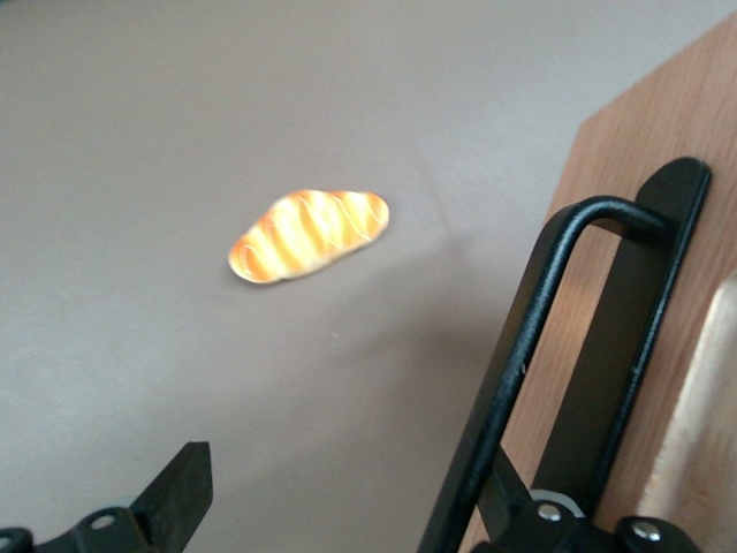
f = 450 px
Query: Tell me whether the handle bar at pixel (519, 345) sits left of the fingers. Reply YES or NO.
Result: NO
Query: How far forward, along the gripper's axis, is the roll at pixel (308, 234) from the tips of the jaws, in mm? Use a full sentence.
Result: Only counting the approach direction, the roll at pixel (308, 234) is forward of the fingertip plane by 207mm.
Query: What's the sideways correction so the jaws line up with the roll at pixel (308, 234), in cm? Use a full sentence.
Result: Seen from the wrist camera, the roll at pixel (308, 234) is offset from the fingertips by 3.8cm to the left.
